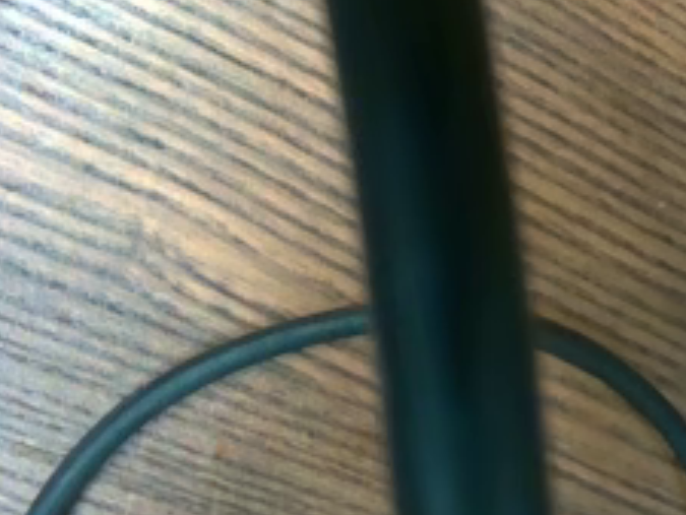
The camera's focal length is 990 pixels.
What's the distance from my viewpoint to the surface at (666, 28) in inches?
Looks like 4.9 inches.
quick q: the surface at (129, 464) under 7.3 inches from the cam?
Yep.
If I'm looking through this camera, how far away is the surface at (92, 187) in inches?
5.3 inches.
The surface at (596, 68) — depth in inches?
Depth: 5.0 inches.
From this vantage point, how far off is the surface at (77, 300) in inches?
It's 5.3 inches away.
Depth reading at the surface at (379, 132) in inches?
Close to 5.1 inches.
